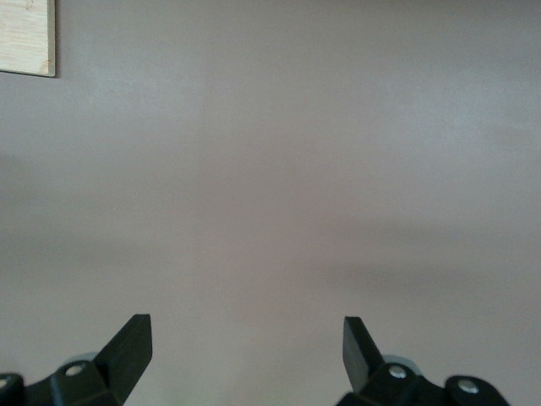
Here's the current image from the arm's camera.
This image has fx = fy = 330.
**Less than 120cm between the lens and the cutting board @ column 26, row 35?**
Yep

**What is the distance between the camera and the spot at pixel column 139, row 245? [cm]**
56.8cm

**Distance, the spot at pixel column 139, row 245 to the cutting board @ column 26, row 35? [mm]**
363mm

